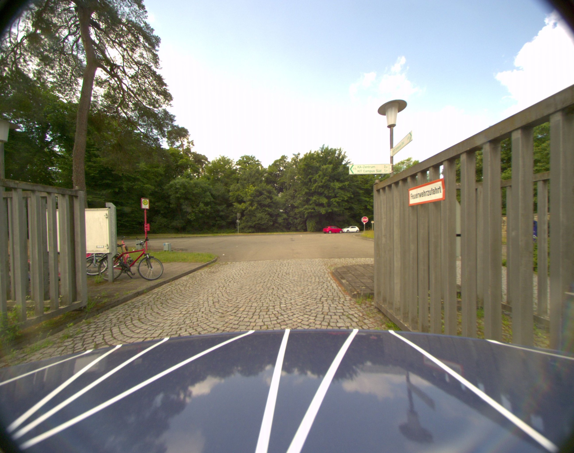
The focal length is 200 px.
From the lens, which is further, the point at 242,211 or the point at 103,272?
the point at 242,211

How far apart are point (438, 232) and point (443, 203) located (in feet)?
0.97

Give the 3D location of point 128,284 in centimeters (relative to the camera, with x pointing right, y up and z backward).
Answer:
(-473, -165, -597)

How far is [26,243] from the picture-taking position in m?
2.94

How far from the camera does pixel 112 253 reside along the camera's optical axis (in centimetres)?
554

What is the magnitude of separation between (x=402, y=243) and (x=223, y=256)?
440 inches

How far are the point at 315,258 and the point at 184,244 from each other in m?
15.9

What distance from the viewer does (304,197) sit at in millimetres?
43490

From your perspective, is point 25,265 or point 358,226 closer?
point 25,265

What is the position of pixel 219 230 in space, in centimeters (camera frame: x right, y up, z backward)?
(-1561, -30, -4566)

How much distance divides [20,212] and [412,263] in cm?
637

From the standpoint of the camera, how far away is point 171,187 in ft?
113

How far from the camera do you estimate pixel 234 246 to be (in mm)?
17658

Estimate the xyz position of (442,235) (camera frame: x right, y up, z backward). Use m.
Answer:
(1.48, -0.07, -1.94)

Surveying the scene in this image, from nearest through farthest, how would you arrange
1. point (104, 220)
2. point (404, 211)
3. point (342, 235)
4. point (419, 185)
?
point (419, 185) → point (404, 211) → point (104, 220) → point (342, 235)

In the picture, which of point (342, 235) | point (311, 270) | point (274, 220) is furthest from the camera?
point (274, 220)

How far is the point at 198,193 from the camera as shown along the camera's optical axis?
37.1 metres

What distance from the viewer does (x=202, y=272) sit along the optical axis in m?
8.10

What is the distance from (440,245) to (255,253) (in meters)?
11.6

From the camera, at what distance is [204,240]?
24226 mm

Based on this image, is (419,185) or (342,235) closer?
(419,185)

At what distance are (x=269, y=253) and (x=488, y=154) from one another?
11.7 m

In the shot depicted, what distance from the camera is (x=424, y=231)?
2.20m
